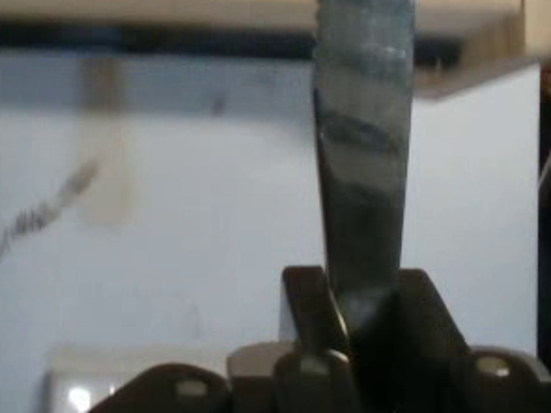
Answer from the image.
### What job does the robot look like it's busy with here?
holding a knife

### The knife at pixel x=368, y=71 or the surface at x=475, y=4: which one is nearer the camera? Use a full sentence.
In the comparison between the knife at pixel x=368, y=71 and the surface at x=475, y=4, the closer to the camera is the knife at pixel x=368, y=71.

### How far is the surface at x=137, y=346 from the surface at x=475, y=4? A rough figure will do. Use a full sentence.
The segment joining the surface at x=137, y=346 and the surface at x=475, y=4 has a length of 17 cm.

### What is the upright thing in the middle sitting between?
the gripper's dark fingers

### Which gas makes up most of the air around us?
nitrogen

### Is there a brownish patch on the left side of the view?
yes

